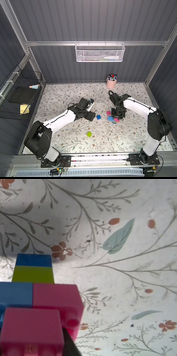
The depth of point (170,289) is 20 cm.
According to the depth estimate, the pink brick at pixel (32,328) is 8 cm from the camera.
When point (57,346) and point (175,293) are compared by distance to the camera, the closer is point (57,346).
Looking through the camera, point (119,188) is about 12 cm away.
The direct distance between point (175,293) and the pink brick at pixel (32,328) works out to 17 cm.
